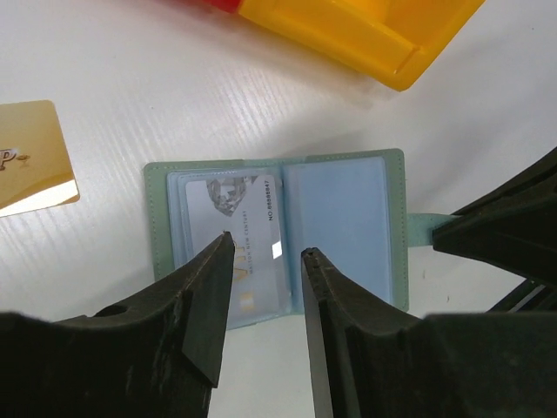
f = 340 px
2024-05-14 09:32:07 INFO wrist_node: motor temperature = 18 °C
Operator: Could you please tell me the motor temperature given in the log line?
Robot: The motor temperature in the log line is 18 °C.
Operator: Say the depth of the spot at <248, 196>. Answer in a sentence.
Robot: The distance from the camera to the spot at <248, 196> is 0.212 m.
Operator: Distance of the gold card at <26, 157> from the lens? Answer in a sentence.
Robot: The range from the camera to the gold card at <26, 157> is 0.171 m.
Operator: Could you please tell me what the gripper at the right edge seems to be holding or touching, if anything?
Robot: The black gripper at the right appears to be holding the pale green tab of an open wallet-like card holder.
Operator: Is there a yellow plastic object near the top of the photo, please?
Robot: Yes, there is.
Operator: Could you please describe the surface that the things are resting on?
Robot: They are resting on a plain, smooth, light grey or white surface.
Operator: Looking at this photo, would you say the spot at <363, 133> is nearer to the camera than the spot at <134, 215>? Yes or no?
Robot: no
